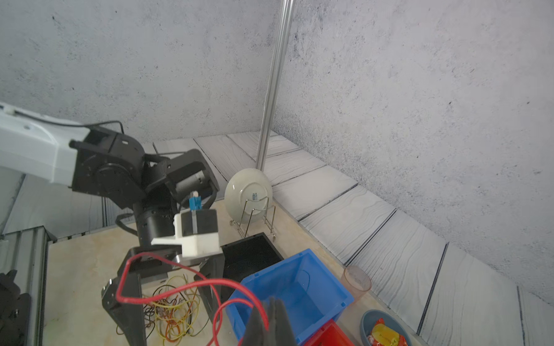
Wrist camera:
Operator: Now find how far the surface at column 256, row 132 is from the surface at column 287, row 147.
Robot: Roughly 14.6 centimetres.
Operator: Which of these two is further from the camera: the surface at column 484, row 306, the surface at column 188, row 52?
Robot: The surface at column 188, row 52.
Operator: The surface at column 188, row 52 from the black tray at column 249, row 255, distance?
Robot: Roughly 55.2 centimetres.
Operator: distance camera the surface at column 67, row 53
Robot: Roughly 43.2 centimetres.
